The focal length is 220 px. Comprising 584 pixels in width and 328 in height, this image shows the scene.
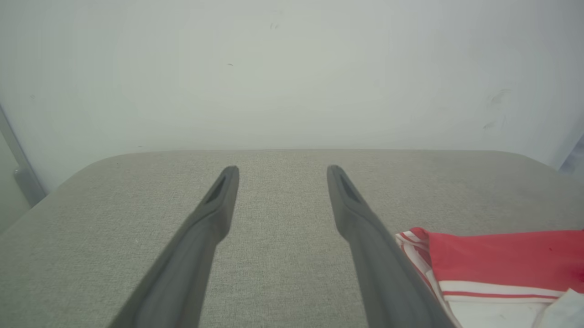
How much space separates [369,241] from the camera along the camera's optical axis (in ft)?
0.217

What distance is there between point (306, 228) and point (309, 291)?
0.267ft

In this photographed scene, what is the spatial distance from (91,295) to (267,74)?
53.8cm

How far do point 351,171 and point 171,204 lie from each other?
308 mm

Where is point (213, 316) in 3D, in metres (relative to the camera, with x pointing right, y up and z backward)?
(-0.071, -0.147, -0.196)

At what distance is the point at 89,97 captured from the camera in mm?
560

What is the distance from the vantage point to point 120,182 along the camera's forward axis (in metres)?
0.366

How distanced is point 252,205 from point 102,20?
560mm

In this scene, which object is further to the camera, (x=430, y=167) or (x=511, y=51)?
(x=511, y=51)

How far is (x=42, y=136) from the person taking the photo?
1.939 ft

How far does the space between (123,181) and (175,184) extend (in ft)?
0.305

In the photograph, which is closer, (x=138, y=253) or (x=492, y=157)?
(x=138, y=253)

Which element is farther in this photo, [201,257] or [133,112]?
[133,112]

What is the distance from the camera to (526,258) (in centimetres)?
26.0

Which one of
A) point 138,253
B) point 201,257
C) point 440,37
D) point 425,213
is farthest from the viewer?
point 440,37

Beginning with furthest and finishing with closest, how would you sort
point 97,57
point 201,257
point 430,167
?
point 97,57, point 430,167, point 201,257

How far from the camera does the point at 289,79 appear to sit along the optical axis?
1.977 feet

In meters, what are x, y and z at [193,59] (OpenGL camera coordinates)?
(-0.245, 0.236, -0.552)

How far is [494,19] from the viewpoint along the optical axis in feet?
1.960

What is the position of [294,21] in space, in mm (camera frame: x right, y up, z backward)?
(5, 325, -542)

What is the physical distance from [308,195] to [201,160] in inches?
9.25

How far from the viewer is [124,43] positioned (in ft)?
1.692

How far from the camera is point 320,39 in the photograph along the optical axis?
56.8cm
